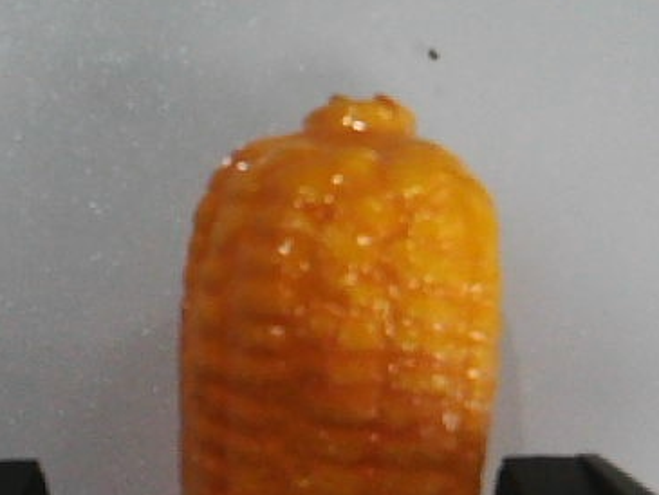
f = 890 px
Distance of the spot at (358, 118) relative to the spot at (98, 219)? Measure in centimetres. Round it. roughly 5 centimetres
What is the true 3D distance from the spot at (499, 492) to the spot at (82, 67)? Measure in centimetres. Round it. roughly 10 centimetres
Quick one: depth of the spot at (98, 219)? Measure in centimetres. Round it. roughly 15 centimetres
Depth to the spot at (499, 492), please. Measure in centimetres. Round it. roughly 11 centimetres
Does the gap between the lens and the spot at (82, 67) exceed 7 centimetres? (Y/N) Y
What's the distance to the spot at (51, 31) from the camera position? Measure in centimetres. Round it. roughly 15 centimetres
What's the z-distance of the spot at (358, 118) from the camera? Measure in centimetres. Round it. roughly 12 centimetres
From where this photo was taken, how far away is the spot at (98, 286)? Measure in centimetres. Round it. roughly 15 centimetres
